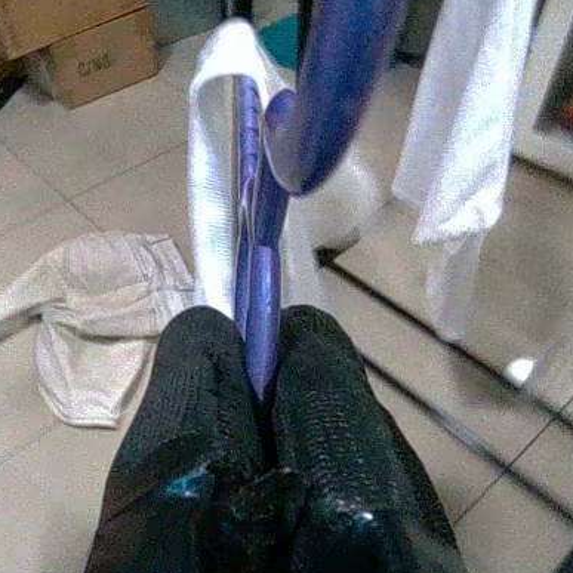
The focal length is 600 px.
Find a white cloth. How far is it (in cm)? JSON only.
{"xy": [105, 289], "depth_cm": 115.2}
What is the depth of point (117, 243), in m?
1.20
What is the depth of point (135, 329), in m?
1.09
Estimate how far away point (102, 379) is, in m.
1.03
